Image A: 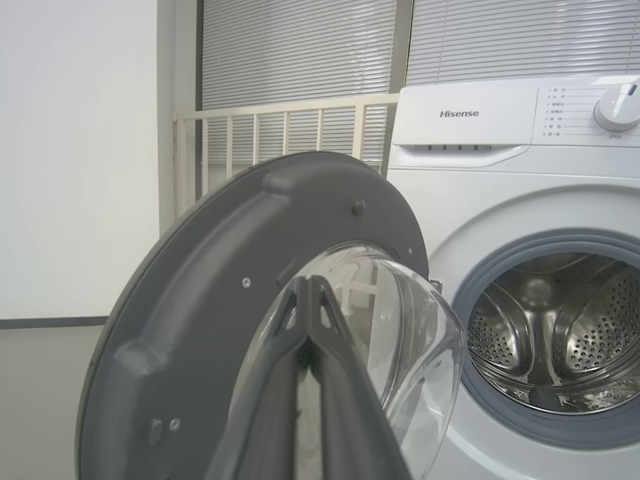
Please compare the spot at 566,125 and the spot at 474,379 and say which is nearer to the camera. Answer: The spot at 566,125.
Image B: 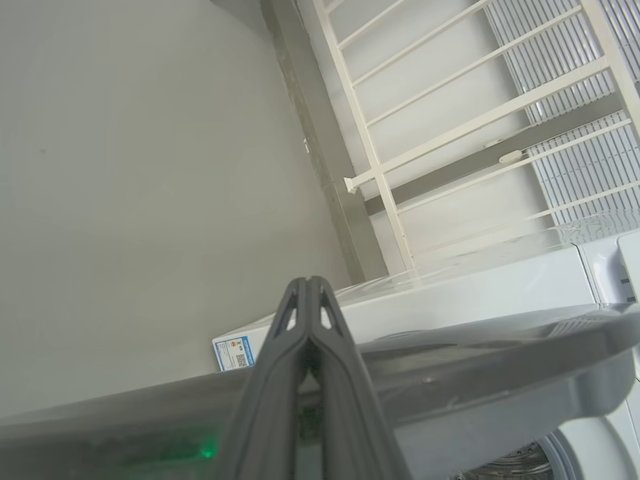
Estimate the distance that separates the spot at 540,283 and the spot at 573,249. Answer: 2.3in.
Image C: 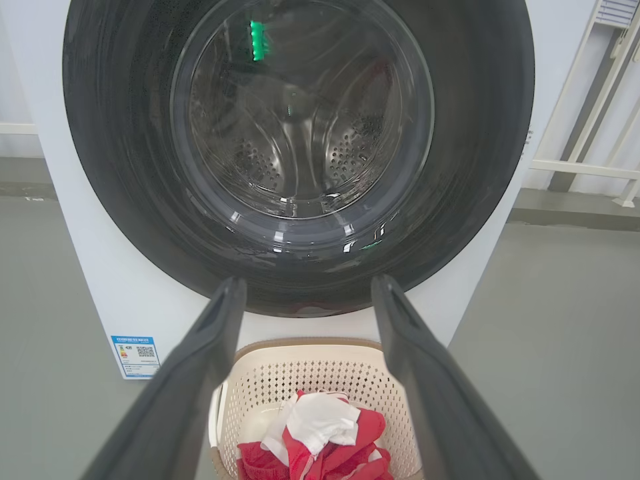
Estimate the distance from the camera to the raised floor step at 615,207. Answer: 57.1in.
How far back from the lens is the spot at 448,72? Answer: 14.3in.
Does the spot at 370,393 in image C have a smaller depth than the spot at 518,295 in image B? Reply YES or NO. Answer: NO.
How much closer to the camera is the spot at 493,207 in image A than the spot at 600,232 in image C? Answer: 39.6in.
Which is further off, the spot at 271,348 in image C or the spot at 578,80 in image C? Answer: The spot at 578,80 in image C.
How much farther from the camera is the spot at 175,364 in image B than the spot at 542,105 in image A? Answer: 6.9in.
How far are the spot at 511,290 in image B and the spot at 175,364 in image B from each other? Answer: 25.2in.
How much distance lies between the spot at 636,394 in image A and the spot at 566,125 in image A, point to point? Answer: 16.1in.
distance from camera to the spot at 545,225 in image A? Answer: 19.0in.
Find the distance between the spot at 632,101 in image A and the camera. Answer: 16.6in.
